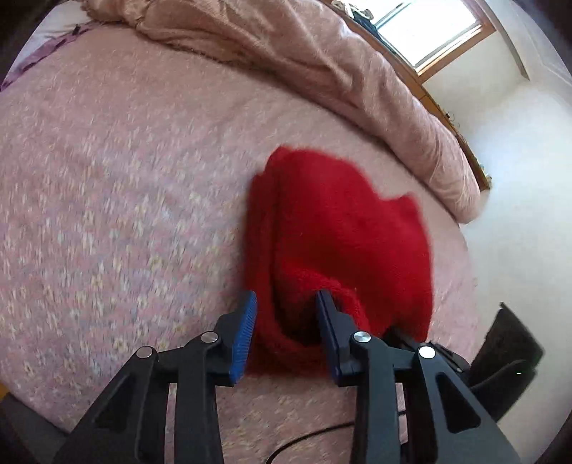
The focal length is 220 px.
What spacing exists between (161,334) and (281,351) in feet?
0.283

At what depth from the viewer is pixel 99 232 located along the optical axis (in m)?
0.124

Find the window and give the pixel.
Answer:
(433, 32)

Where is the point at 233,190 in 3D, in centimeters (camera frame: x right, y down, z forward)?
(-5.2, -4.9, 21.2)

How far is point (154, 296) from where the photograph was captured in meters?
0.135

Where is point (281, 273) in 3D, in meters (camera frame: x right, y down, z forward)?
(-0.003, 0.024, 0.152)

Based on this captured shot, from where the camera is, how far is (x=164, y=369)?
2.36 inches

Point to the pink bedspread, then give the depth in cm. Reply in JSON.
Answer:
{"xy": [125, 160], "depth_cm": 15.5}

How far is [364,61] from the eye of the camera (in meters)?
0.318

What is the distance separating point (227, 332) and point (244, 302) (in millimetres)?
25

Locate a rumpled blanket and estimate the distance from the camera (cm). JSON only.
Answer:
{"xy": [321, 60], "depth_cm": 30.4}

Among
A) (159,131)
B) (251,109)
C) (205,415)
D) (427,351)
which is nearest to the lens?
(205,415)

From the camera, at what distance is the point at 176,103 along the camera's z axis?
216 mm

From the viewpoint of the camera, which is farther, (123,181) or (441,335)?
(441,335)

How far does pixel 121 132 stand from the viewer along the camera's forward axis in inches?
6.35

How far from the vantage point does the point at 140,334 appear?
11.8 centimetres

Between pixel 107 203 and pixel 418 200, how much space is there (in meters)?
0.647

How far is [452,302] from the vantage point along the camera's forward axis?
1.422 ft

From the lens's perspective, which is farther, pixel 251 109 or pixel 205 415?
pixel 251 109

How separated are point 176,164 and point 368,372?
0.218 m

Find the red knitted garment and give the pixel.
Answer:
[340, 228]
